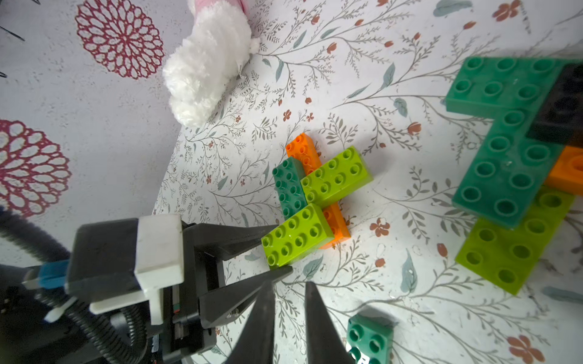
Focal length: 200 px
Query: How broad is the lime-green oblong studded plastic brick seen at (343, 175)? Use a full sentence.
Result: The real-world width of the lime-green oblong studded plastic brick seen at (343, 175) is close to 3.6 cm.
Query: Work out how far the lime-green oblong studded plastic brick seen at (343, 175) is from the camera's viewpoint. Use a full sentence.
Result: The lime-green oblong studded plastic brick seen at (343, 175) sits 19.0 cm from the camera.
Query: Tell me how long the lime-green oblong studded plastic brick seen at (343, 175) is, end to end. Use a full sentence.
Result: The longest side of the lime-green oblong studded plastic brick seen at (343, 175) is approximately 6.3 cm.
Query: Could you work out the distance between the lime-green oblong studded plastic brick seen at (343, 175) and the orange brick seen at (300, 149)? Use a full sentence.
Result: The real-world distance between the lime-green oblong studded plastic brick seen at (343, 175) and the orange brick seen at (300, 149) is approximately 7.2 cm.
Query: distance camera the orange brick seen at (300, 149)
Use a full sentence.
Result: The distance between the camera and the orange brick seen at (300, 149) comes out to 24.5 cm.
